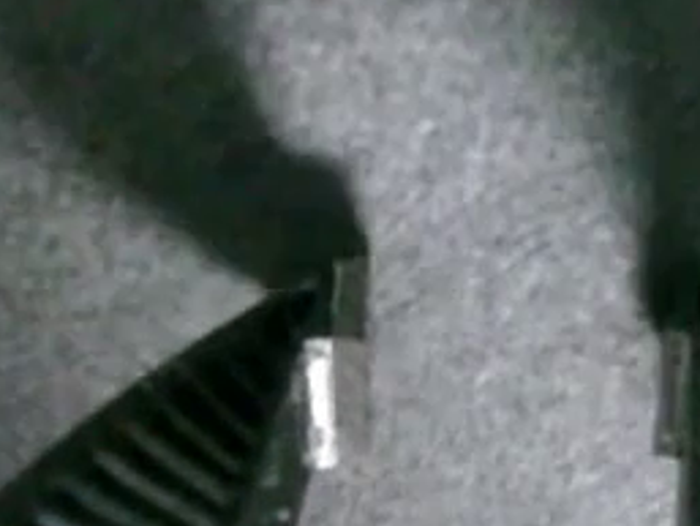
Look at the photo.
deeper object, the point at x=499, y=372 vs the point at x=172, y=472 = the point at x=499, y=372
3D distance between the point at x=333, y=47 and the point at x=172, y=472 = 45 mm
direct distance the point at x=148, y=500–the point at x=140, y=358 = 51 mm
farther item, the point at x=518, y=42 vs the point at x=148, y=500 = the point at x=518, y=42
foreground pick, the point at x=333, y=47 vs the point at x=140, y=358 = the point at x=333, y=47
